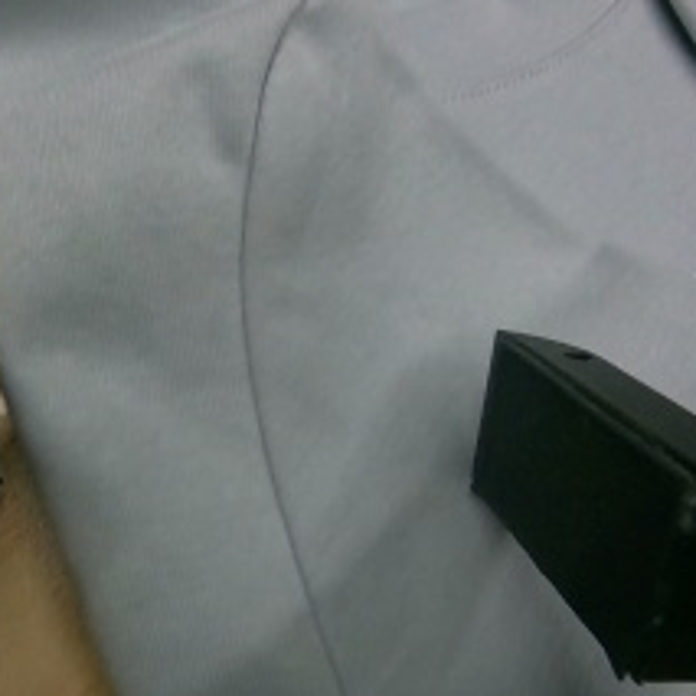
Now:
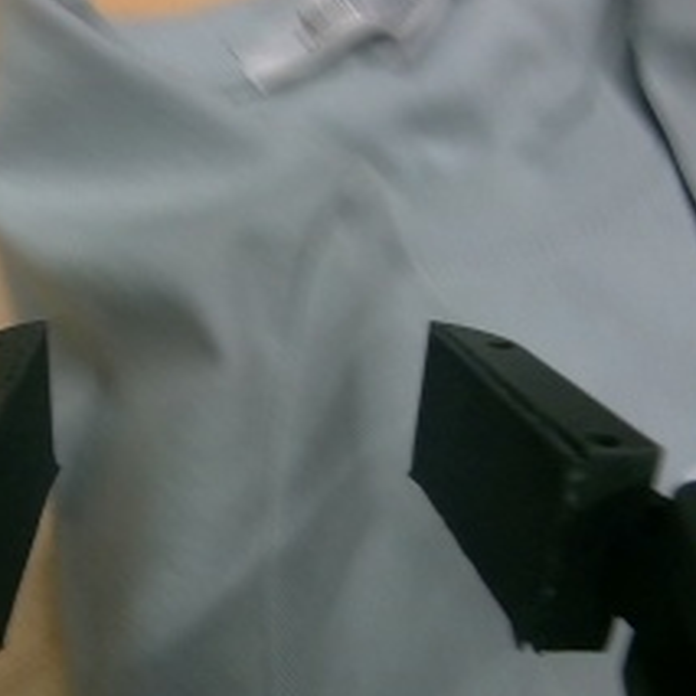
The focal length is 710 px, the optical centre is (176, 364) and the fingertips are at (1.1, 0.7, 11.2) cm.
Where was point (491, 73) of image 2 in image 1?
out of view
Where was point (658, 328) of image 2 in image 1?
[644, 144]
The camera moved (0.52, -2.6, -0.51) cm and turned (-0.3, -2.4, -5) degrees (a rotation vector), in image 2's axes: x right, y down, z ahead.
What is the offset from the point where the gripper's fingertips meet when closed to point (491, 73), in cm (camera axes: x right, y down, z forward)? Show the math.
Same point in image 1: out of view, so can't triangulate
Depth by eye ≈ 15.3 cm
Right of the camera = (x - centre x) · depth / focal length = (491 - 176) · 15.3 / 710 = 6.8 cm
Down from the camera = (y - centre y) · depth / focal length = (73 - 364) · 15.3 / 710 = -6.3 cm
From the fingertips = (right, down, depth) - fingertips = (6.8, -6.3, 15.3) - (1.1, 0.7, 11.2) = (5.7, -7.0, 4.1) cm
Would closing now pinch that exact spot? no
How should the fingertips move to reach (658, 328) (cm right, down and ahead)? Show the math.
Same point in image 1: (644, 144)
Lens distortion: small
Without the rotation = (644, 144) rotated by (0.3, 2.4, 5) degrees = (707, 178)
Parallax in y = 178 - 328 = -150 px
Pixels from centre = 178 - 364 = -186 px
Depth = (focal length · move down - pixels from centre · move ahead) / parallax = (710 · (-2.6) - (-186) · (-0.51)) / (-150) = (-1846 - 94.86) / (-150) = -1940.86 / (-150) = 12.9 cm
Right of the camera = (x - centre x) · depth / focal length = (658 - 176) · 12.9 / 710 = 8.8 cm
Down from the camera = (y - centre y) · depth / focal length = (328 - 364) · 12.9 / 710 = -0.7 cm
From the fingertips = (right, down, depth) - fingertips = (8.8, -0.7, 12.9) - (1.1, 0.7, 11.2) = (7.7, -1.4, 1.7) cm
Would closing now pinch that exact spot? no
